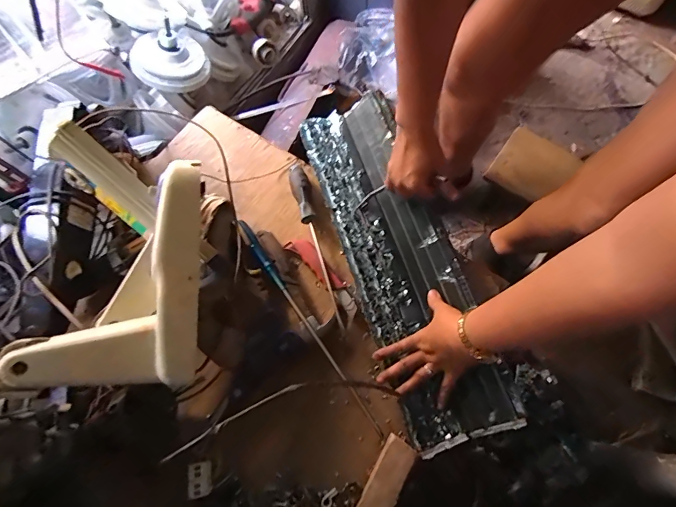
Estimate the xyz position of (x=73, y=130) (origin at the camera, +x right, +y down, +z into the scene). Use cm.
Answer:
(-31.8, -14.9, 49.7)

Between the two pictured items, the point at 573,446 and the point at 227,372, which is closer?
the point at 227,372

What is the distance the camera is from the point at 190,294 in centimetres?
44.8

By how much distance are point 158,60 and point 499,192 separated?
821 millimetres

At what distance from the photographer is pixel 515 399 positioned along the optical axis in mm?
497

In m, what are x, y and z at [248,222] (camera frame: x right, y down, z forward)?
(-0.149, -0.054, 0.676)

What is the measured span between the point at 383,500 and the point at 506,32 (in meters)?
0.62

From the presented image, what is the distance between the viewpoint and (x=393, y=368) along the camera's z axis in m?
0.55

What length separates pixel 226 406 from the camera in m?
0.56

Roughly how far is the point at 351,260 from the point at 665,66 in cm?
140.4

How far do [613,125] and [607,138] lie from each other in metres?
0.05

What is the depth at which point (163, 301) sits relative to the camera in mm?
438

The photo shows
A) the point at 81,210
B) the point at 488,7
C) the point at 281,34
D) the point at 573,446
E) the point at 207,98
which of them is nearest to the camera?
the point at 488,7

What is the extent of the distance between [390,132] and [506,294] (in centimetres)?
38.1

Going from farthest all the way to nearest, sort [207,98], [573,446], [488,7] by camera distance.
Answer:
[207,98] > [573,446] > [488,7]

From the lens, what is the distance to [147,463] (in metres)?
0.54

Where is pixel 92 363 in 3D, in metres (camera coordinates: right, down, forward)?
(-0.263, 0.119, 0.440)

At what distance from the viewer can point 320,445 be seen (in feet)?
1.80

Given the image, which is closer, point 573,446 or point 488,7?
point 488,7

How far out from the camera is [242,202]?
686mm

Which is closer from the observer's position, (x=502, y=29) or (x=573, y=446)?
(x=502, y=29)

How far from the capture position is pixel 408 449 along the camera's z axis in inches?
20.23

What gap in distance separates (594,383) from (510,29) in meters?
0.92
